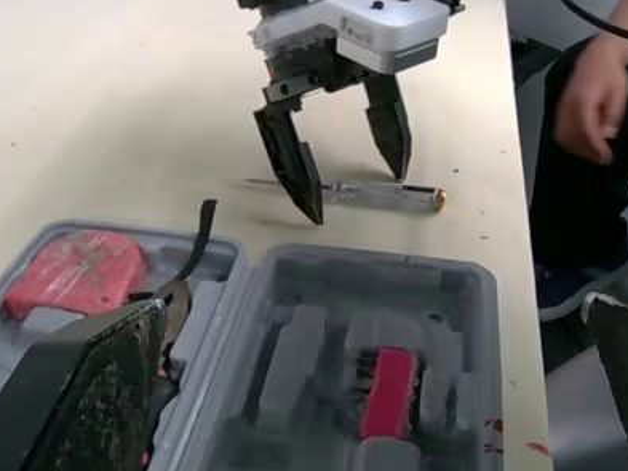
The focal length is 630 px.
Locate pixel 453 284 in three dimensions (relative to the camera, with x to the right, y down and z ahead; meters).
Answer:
(0.069, 0.025, 0.309)

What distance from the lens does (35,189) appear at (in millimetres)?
407

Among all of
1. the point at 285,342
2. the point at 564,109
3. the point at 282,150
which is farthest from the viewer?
the point at 564,109

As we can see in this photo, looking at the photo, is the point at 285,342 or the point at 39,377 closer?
the point at 39,377

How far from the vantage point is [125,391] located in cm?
8.3

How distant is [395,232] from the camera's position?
14.32 inches

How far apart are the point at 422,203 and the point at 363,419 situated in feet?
0.565

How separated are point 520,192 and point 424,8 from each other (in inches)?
6.05

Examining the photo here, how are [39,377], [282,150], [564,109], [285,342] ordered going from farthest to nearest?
[564,109], [282,150], [285,342], [39,377]

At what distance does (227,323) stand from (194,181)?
14.8cm

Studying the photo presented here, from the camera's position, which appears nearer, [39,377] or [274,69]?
[39,377]

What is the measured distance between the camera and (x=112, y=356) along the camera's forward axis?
0.258 ft

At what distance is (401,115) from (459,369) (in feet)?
0.592

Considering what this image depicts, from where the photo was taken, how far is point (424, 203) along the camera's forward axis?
383 mm

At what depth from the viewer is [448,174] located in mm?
409

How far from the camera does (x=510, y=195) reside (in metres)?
0.392

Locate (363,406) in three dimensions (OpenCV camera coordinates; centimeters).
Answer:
(2.1, 7.0, 25.3)

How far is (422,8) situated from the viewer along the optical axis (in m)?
0.288

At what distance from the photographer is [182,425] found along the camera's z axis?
0.243m

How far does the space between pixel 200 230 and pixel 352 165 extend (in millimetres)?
128

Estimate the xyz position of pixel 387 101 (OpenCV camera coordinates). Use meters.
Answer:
(0.045, -0.081, 0.383)

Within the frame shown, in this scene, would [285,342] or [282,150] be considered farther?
[282,150]

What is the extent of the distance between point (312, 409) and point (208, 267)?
0.339 feet
